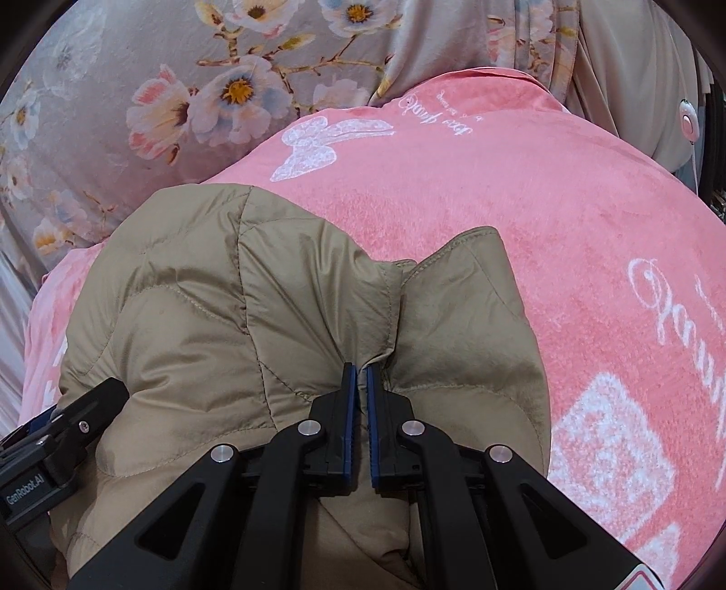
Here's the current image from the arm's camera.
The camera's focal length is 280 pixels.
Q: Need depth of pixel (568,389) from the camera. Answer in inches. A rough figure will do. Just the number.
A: 4
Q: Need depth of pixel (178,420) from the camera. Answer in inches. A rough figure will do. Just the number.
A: 3
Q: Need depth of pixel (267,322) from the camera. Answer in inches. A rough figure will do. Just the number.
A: 4
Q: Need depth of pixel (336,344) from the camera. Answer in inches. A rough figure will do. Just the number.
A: 5
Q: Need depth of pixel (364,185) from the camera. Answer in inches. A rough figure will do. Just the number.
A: 11
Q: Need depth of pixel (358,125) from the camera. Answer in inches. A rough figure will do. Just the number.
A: 18
